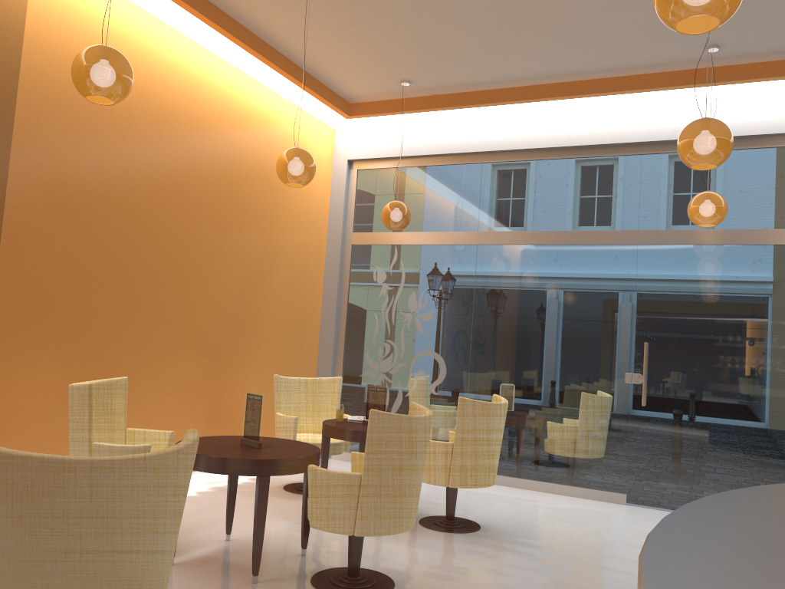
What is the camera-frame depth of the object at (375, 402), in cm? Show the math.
Edges: (369, 384), (366, 420)
True size across the view ≈ 30.4 cm
Size in pixels = sqrt((369 - 366)^2 + (420 - 384)^2) = 36 px
Focal length ≈ 680 px
Distance = focal length * true size / size in pixels = 680 * 30.4 / 36 = 574.2 cm
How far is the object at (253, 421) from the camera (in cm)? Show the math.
Edges: (256, 393), (250, 447)
True size across the view ≈ 32.9 cm
Size in pixels = sqrt((256 - 250)^2 + (447 - 393)^2) = 54 px
Distance = focal length * true size / size in pixels = 680 * 32.9 / 54 = 414.3 cm
